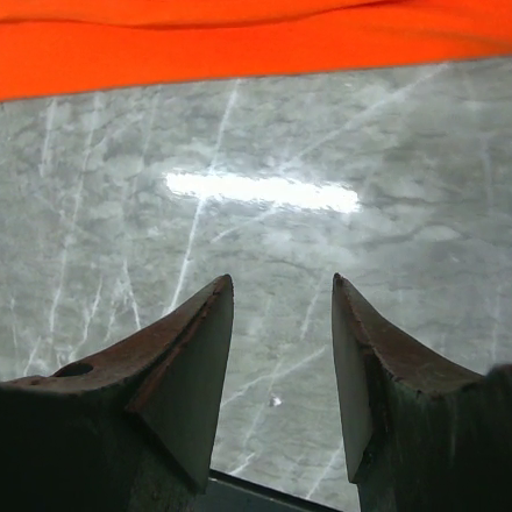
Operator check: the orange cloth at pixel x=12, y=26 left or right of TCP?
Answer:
left
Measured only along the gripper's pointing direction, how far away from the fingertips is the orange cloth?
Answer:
approx. 15.5 cm
